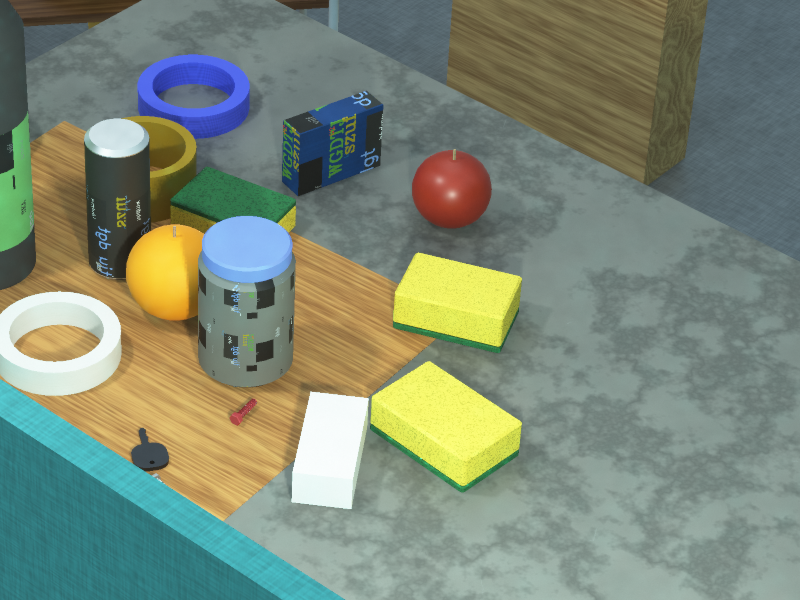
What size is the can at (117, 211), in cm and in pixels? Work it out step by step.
Real size ≈ 13.9 cm
Opposite edges: (116, 119), (119, 279)
Size in the image = sqrt((119 - 116)^2 + (279 - 119)^2) = 160 px
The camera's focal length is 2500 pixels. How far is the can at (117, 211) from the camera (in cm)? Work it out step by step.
Distance = focal length * real size / size in the image = 2500 * 13.9 / 160 = 217.2 cm
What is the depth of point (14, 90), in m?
1.985
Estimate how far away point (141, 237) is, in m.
2.055
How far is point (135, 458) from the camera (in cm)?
193.1
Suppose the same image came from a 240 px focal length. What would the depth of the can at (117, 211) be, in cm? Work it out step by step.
Distance = focal length * real size / size in the image = 240 * 13.9 / 160 = 20.9 cm
